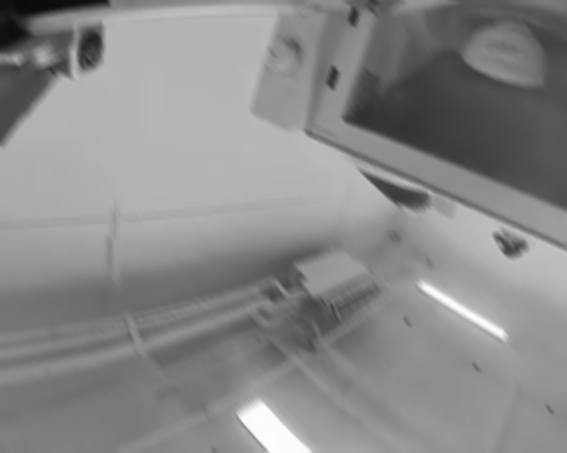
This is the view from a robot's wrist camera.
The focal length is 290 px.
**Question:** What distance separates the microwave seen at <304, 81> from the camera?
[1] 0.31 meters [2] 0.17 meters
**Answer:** 1

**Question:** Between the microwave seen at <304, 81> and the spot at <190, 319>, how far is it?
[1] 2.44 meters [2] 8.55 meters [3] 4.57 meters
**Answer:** 1

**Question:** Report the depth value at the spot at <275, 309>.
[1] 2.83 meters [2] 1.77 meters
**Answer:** 1

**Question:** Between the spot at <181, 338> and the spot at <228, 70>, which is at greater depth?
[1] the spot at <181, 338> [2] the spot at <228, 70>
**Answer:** 1

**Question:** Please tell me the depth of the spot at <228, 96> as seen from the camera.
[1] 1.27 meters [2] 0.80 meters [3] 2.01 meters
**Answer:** 3

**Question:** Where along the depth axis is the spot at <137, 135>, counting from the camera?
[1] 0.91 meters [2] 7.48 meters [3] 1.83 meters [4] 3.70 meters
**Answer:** 3

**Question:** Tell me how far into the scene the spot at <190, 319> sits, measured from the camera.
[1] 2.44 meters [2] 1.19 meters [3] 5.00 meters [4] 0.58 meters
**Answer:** 1

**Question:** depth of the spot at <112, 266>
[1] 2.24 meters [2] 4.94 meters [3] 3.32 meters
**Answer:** 1

